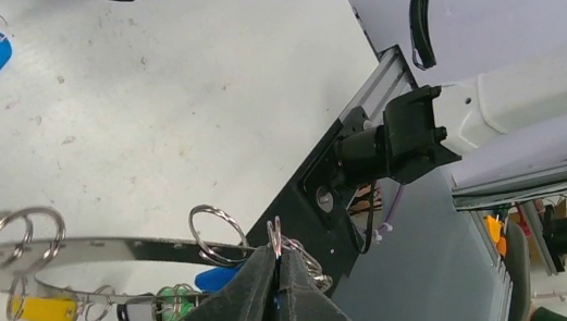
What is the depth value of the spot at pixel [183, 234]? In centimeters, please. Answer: 39.1 centimeters
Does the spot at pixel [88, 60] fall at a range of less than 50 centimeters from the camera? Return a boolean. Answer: true
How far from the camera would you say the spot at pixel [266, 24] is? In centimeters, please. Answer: 55.4 centimeters
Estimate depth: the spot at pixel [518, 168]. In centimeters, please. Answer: 81.8 centimeters
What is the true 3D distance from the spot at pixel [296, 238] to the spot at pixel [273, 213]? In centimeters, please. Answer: 3.9 centimeters
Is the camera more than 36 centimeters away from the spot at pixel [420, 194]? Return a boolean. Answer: true
